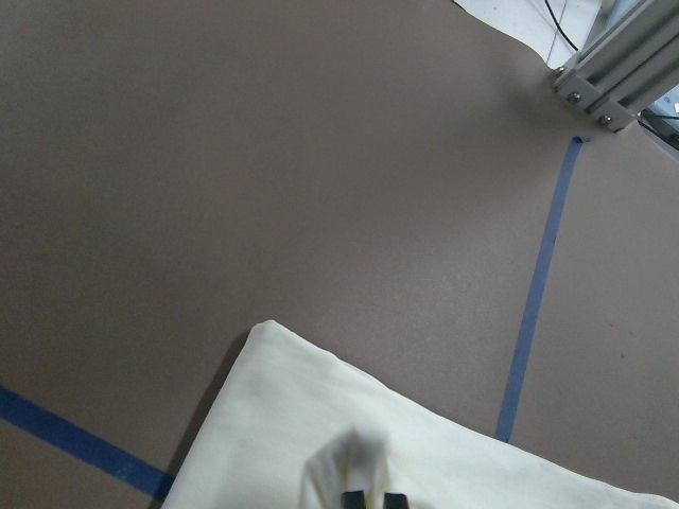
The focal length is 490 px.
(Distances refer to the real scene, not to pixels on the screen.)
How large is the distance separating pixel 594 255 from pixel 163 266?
0.961 ft

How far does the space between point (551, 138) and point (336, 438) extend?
0.949ft

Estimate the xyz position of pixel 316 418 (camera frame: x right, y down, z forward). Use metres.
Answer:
(-0.011, 0.078, 0.239)

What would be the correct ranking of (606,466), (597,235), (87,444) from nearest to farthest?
(87,444), (606,466), (597,235)

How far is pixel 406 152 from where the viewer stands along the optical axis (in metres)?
0.329

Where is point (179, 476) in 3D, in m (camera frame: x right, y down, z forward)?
(-0.068, 0.093, 0.208)

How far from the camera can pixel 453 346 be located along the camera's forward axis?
283 millimetres

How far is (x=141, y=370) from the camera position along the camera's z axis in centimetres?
22.1

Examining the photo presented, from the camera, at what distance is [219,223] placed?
0.858 ft

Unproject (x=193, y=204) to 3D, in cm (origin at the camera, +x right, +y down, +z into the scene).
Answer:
(-7.7, -2.8, 26.0)

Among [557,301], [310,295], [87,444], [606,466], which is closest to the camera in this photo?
[87,444]

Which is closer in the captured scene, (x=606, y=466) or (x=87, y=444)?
(x=87, y=444)

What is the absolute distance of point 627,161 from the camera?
412 millimetres

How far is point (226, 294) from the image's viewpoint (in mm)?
248

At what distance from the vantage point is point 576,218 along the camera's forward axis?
364mm

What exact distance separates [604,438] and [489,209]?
0.158 meters

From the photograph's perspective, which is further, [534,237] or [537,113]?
[537,113]

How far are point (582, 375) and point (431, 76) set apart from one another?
23.2cm

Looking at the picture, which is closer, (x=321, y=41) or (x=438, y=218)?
(x=438, y=218)

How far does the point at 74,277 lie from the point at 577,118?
0.389 metres

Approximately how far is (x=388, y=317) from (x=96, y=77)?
0.681 ft

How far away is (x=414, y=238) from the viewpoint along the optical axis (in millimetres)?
303

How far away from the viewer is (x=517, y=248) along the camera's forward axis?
331 millimetres
